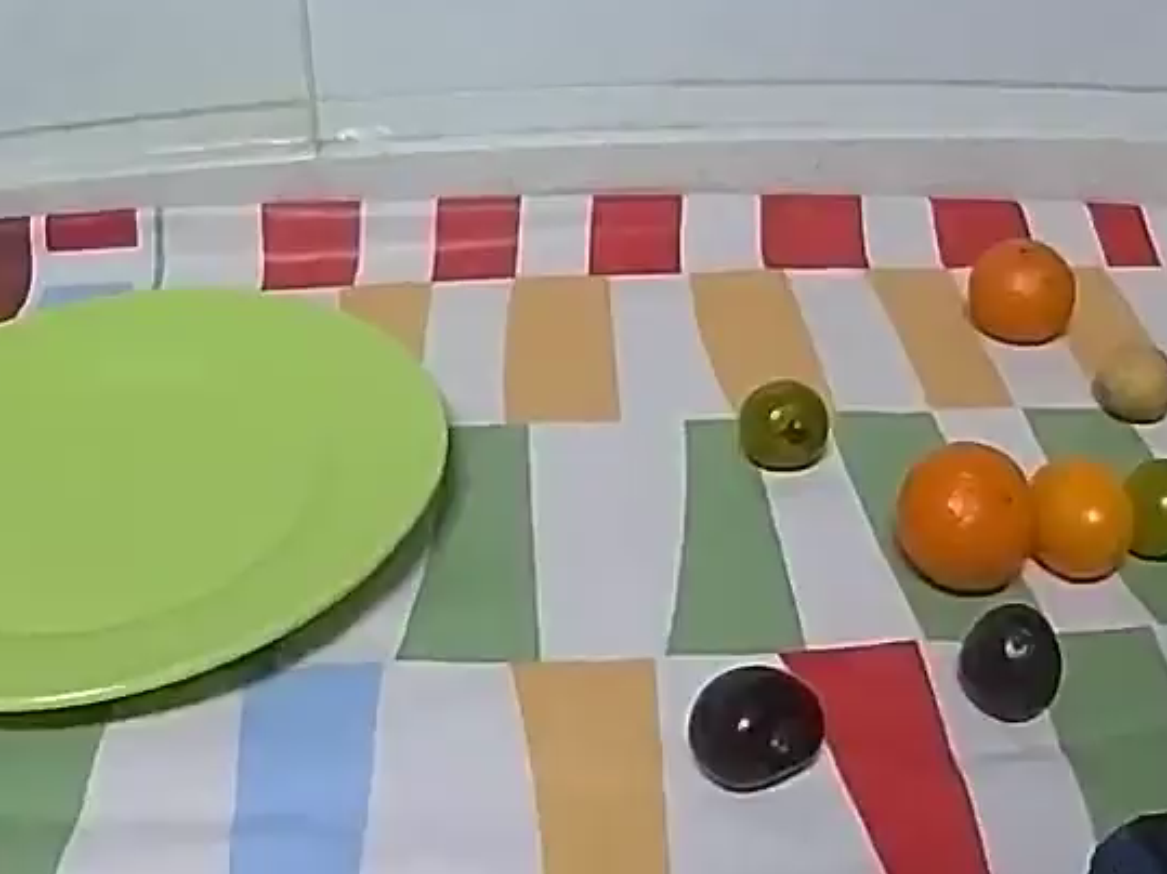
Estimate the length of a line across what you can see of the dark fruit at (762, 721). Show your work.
True span ≈ 3.1 cm
Opposite edges: (694, 756), (814, 696)
Apparent span = √((814 - 694)² + (756 - 696)²) = 134 px
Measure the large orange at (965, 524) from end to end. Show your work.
True span ≈ 4.0 cm
Opposite edges: (965, 444), (965, 591)
Apparent span = 591 - 444 = 147 px
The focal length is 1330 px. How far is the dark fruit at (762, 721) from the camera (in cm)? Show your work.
Distance = focal length × true span / apparent span = 1330 × 3.1 / 134 = 30.8 cm
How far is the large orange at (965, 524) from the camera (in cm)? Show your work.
Distance = focal length × true span / apparent span = 1330 × 4.0 / 147 = 36.2 cm
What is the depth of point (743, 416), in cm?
41.0
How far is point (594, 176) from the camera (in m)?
0.55
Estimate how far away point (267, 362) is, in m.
0.46
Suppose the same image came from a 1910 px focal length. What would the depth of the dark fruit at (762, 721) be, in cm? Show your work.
Distance = focal length × true span / apparent span = 1910 × 3.1 / 134 = 44.2 cm
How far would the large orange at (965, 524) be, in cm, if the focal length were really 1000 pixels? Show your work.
Distance = focal length × true span / apparent span = 1000 × 4.0 / 147 = 27.2 cm
